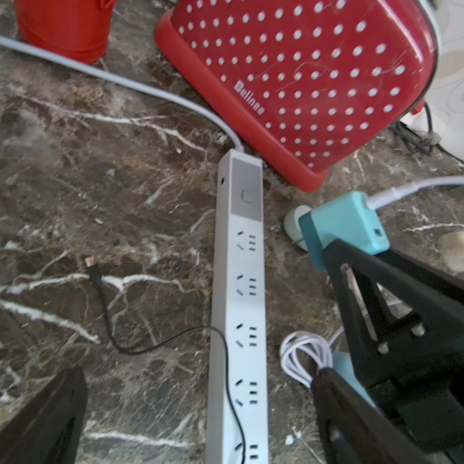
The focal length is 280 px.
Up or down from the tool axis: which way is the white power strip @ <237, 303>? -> down
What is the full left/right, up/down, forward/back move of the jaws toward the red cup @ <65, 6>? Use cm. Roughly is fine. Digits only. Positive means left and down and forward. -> (+12, -14, +24)
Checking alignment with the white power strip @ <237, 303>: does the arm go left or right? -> right
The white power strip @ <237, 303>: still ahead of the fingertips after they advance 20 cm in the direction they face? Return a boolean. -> False
